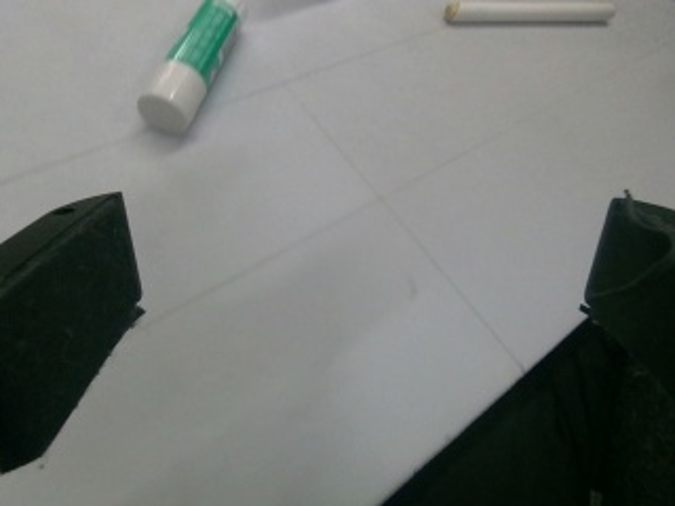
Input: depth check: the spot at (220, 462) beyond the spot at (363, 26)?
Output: Nope
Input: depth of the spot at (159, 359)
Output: Approximately 17.9 centimetres.
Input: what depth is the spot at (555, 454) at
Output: 20.1 centimetres.
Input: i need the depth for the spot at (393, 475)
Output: Somewhere near 17.6 centimetres.
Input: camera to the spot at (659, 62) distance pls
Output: 35.2 centimetres or so.
